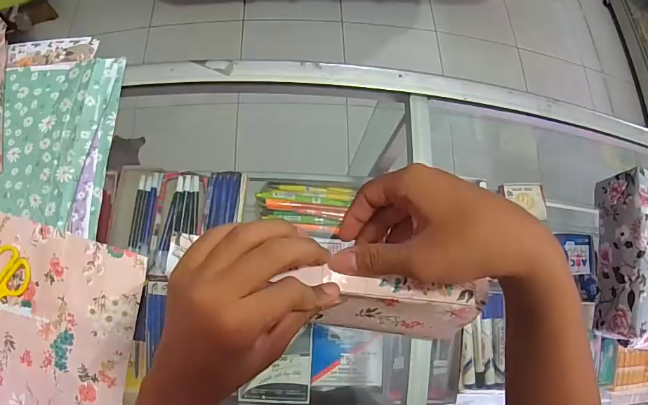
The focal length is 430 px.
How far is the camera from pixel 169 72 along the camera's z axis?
416 mm

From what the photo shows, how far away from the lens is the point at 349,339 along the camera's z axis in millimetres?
550

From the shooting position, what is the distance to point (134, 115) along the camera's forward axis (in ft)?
4.878

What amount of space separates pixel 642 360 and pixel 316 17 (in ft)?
5.257

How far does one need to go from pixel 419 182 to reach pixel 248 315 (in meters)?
0.138

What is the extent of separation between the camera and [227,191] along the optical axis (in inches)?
23.54

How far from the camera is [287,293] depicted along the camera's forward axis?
0.257 m

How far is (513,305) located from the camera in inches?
10.77

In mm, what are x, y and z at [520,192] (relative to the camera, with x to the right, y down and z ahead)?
(311, -27, 634)

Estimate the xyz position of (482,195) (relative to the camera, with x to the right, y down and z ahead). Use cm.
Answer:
(9.9, -0.7, 25.8)

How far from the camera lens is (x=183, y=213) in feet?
1.956

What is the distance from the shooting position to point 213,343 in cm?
24.2

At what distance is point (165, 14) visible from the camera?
1.626 meters

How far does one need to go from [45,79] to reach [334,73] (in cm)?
31.7

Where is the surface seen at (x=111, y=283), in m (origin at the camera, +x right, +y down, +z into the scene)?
(-0.188, 0.068, 0.345)
